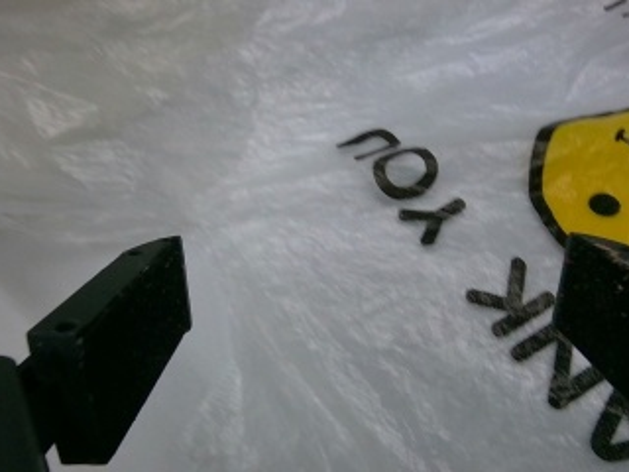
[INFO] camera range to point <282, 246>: 0.191 meters
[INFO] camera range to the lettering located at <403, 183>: 0.204 meters
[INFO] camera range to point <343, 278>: 0.179 meters
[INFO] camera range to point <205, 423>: 0.152 meters
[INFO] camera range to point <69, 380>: 0.064 meters
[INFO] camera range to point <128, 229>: 0.209 meters
